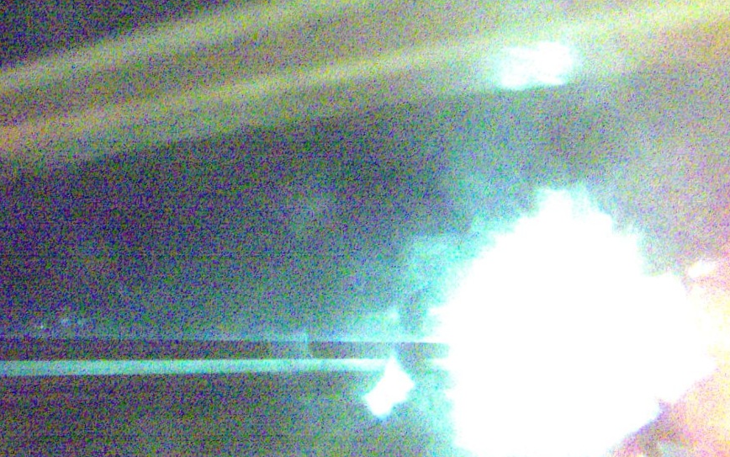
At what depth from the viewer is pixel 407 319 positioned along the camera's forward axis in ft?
137

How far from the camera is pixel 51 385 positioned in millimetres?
9284

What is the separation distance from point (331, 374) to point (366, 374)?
64cm

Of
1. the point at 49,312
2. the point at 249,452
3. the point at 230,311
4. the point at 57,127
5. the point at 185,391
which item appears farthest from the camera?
the point at 230,311

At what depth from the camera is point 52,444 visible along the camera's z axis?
344 inches

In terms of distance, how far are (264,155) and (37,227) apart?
1222 cm

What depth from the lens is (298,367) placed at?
11718mm

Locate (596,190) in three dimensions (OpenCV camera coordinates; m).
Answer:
(13.10, -1.93, 51.22)

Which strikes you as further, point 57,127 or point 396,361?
point 57,127

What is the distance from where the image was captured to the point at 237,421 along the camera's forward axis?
34.8 feet

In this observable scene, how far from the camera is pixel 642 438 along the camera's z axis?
11.4m

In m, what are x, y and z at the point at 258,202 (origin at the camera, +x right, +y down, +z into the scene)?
(-5.63, -1.31, 43.40)

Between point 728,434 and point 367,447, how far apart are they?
17.5ft

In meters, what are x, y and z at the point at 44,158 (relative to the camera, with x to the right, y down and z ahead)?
(-9.61, -2.09, 24.05)

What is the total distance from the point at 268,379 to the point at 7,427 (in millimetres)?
3779

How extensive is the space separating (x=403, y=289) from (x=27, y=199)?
20.2 m

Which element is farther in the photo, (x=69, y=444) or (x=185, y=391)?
(x=185, y=391)

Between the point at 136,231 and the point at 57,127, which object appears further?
the point at 136,231

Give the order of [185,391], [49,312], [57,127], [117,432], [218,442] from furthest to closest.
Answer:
[49,312], [57,127], [185,391], [218,442], [117,432]

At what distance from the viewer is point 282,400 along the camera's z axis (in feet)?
38.9

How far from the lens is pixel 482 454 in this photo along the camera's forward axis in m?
9.19

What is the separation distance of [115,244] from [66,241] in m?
3.29

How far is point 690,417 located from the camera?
14.2 metres
